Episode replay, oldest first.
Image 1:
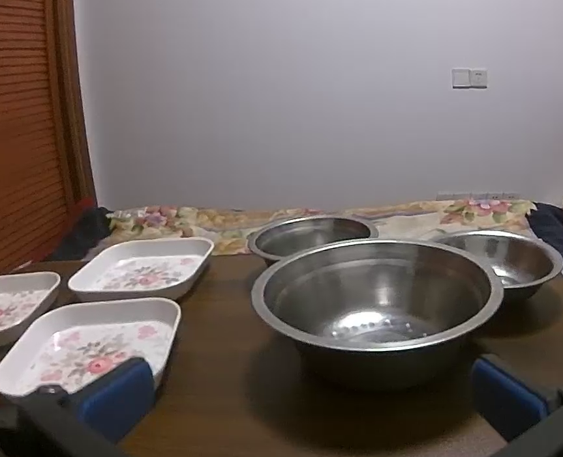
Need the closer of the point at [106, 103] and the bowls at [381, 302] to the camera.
bowls at [381, 302]

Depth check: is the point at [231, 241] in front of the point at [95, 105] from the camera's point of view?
Yes.

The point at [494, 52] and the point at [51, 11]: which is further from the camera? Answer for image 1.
point at [494, 52]

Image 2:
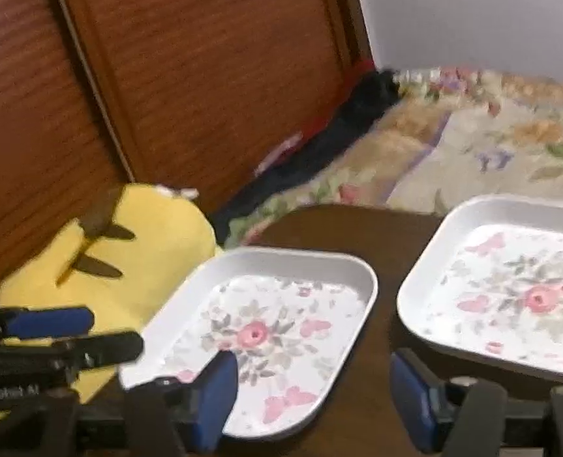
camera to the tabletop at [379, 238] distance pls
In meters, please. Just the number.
0.36

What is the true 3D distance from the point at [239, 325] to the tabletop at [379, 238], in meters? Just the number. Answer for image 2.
0.12

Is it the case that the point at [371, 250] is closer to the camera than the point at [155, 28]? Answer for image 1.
Yes.

